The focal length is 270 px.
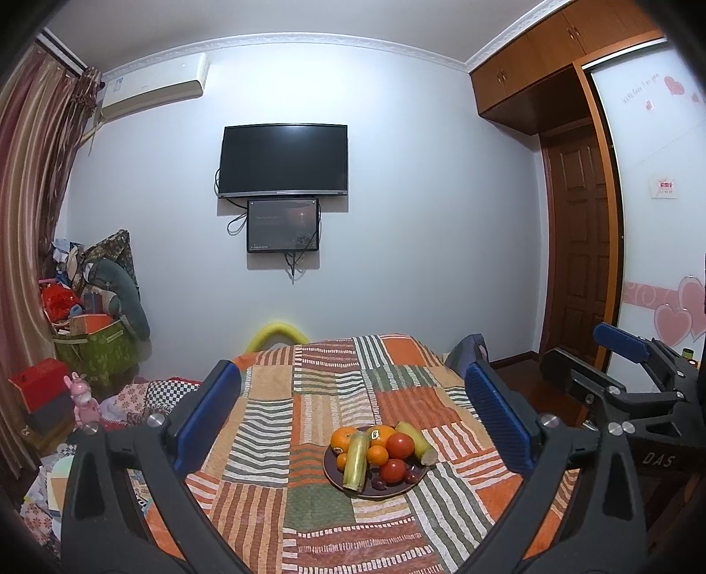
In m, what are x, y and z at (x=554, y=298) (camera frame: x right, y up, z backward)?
(1.685, -0.117, -1.818)

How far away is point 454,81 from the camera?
5.190ft

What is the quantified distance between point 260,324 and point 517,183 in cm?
218.1

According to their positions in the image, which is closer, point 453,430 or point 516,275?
point 453,430

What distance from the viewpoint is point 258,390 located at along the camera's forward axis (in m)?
0.658

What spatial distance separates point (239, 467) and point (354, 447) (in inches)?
8.87

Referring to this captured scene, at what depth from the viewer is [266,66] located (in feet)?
4.229

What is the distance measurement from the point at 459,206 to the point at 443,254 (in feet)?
1.164

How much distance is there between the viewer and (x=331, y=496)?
0.344 m

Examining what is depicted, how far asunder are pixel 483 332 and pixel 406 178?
1.260 meters

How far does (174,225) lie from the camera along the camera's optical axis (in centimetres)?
131.4

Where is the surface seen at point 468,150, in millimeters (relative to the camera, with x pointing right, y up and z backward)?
(831, 975, -1672)

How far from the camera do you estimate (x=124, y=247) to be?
118.7cm

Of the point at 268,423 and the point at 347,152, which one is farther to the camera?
the point at 347,152

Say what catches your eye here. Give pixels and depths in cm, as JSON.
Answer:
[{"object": "TV", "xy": [285, 159], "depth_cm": 135.3}, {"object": "table", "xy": [309, 411], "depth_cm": 61.0}, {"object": "small screen", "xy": [283, 225], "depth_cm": 139.5}, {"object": "wooden door", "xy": [578, 247], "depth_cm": 154.1}, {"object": "dark round plate", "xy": [336, 481], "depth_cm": 37.2}]

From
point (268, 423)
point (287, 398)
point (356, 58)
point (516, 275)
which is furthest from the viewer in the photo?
point (516, 275)

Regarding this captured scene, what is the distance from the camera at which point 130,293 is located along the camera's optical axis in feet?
3.914

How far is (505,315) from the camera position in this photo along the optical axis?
1.921 meters
